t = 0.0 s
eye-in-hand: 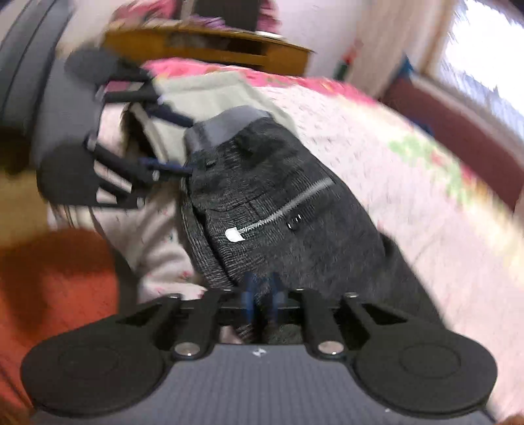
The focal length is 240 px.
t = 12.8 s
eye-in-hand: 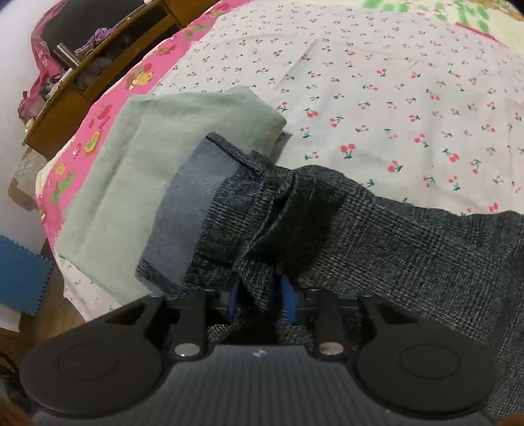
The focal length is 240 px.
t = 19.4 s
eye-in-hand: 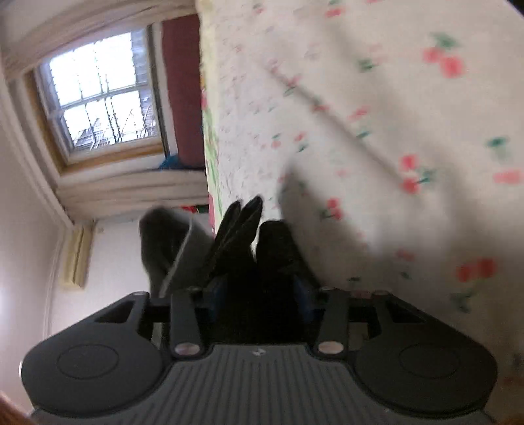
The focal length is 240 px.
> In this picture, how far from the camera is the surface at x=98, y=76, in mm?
1789 millimeters
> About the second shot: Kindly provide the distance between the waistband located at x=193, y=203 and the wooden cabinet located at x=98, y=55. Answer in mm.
1306 millimeters
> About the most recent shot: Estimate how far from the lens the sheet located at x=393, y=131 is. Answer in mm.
80 millimeters
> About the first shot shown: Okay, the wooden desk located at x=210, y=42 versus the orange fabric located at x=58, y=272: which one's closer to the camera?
The orange fabric
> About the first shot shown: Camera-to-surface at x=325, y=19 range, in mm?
1690 millimeters
